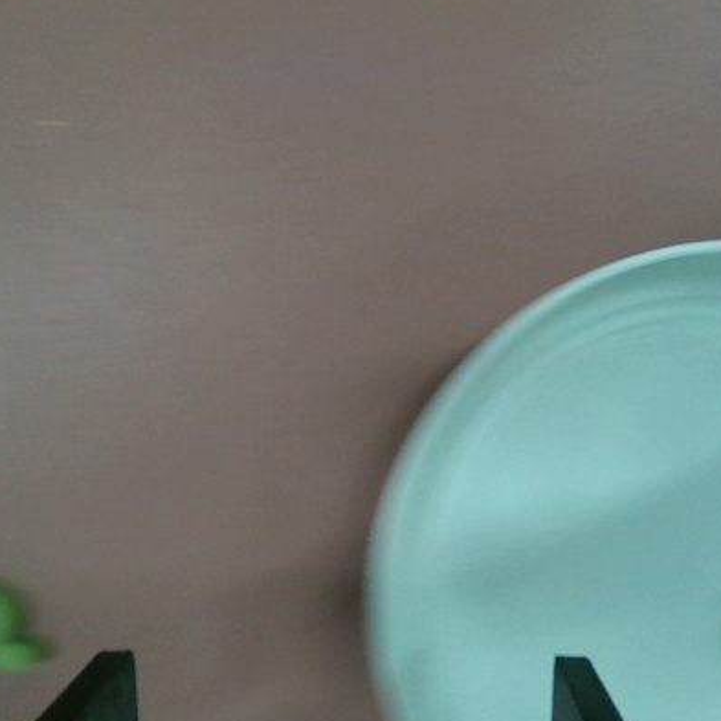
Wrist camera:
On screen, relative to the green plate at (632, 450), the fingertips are lower.
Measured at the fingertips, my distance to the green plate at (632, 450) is 4.3 inches.
